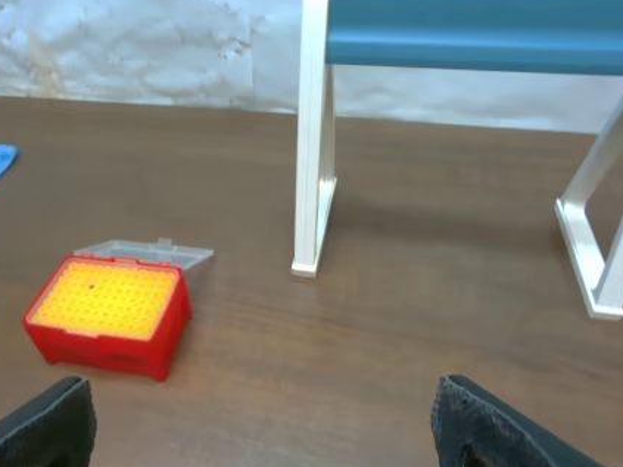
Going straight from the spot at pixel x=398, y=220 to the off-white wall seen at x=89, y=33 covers 57.2 centimeters.
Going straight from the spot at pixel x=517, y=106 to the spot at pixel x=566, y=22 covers 34.2 centimeters.
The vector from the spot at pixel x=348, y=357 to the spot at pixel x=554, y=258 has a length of 25.5 centimeters.
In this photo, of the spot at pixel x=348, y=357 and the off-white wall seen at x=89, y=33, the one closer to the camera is the spot at pixel x=348, y=357.
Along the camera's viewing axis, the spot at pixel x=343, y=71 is 71.5 centimeters out.
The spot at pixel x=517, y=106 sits 70.5 centimeters from the camera.
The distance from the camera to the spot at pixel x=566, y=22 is 37.8 centimeters.
